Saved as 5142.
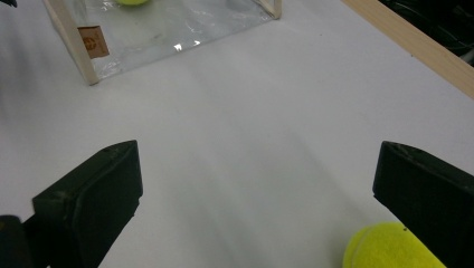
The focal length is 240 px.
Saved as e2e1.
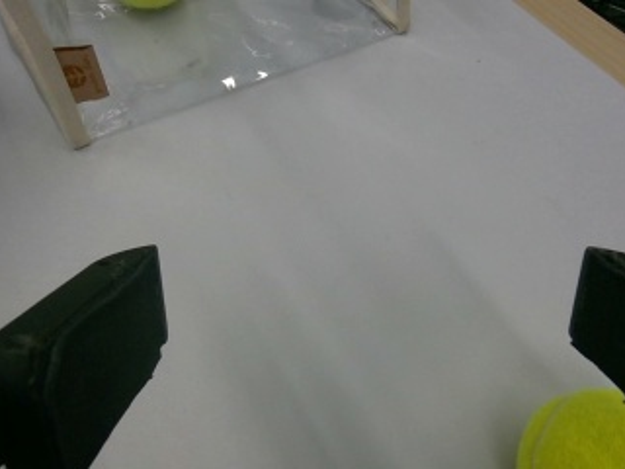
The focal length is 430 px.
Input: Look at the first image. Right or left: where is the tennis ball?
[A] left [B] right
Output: [B] right
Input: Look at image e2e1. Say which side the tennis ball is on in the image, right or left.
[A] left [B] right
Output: [B] right
